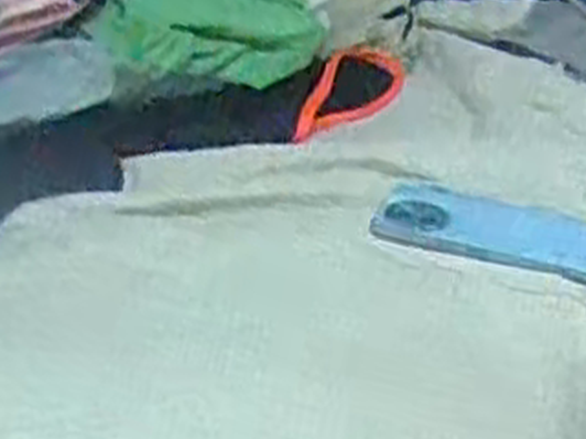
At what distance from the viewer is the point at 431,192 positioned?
32.37 inches

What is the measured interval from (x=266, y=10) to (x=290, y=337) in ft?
1.053

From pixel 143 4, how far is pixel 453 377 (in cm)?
38.8

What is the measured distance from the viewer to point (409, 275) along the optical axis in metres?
0.749

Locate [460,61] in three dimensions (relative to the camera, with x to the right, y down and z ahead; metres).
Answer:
(0.141, -0.134, 0.994)

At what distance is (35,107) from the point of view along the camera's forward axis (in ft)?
3.047

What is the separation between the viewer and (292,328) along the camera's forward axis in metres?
0.725

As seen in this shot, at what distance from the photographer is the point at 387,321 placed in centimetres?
72.5

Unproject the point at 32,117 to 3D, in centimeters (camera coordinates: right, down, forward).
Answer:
(-18.6, -7.7, 92.8)

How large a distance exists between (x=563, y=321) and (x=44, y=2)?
46.0 cm

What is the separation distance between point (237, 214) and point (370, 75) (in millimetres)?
224

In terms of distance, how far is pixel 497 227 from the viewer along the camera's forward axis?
2.591 ft

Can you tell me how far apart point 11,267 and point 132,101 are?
19.4 cm

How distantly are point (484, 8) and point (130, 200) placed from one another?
38.9 cm

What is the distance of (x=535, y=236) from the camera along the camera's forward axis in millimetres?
788

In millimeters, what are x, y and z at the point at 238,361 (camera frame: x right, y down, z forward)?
(-28, 81, 711)

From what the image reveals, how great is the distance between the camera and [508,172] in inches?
33.20

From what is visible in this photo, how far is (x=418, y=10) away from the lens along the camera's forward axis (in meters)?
1.059
